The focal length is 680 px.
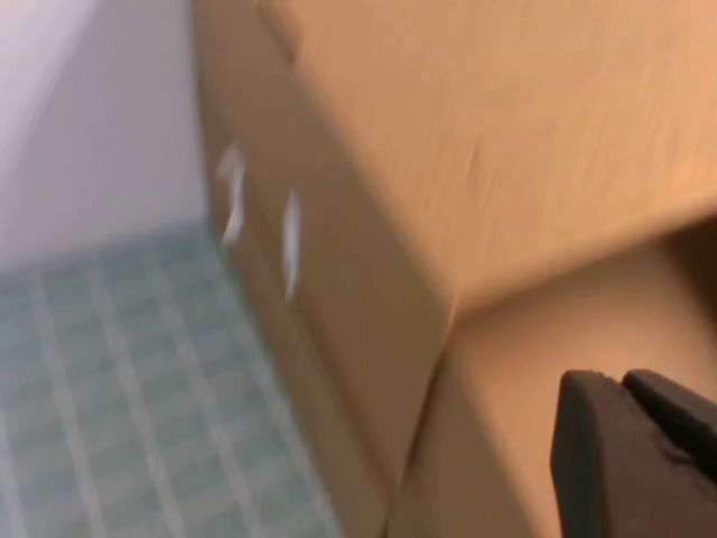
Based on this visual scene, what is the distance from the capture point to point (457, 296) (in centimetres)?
24.9

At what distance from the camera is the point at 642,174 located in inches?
11.58

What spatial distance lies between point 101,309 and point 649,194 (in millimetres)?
474

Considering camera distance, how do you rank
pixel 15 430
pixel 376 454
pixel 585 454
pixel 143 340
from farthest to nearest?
pixel 143 340
pixel 15 430
pixel 376 454
pixel 585 454

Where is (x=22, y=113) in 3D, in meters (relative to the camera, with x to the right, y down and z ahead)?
(-0.255, -0.122, 0.519)

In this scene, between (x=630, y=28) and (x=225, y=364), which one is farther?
(x=225, y=364)

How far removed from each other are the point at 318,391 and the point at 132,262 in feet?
0.94

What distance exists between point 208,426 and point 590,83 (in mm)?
371

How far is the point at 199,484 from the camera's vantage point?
1.652 feet

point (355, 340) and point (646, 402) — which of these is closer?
point (646, 402)

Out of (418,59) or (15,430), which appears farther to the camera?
(15,430)

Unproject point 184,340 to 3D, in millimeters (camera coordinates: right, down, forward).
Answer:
(-151, 55, 584)

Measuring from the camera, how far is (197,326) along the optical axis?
0.59 metres

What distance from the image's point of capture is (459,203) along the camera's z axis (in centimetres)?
27.8

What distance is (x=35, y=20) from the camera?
0.48 metres

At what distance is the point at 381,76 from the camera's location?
32.9 cm

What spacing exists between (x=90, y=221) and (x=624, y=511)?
604 millimetres

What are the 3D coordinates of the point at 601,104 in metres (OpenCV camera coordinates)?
(0.113, -0.080, 0.322)

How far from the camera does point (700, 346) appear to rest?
40.0 centimetres

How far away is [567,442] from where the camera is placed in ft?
0.36

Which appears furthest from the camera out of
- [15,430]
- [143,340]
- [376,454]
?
[143,340]

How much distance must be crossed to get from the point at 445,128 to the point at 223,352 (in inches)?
13.32

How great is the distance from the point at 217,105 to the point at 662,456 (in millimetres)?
445
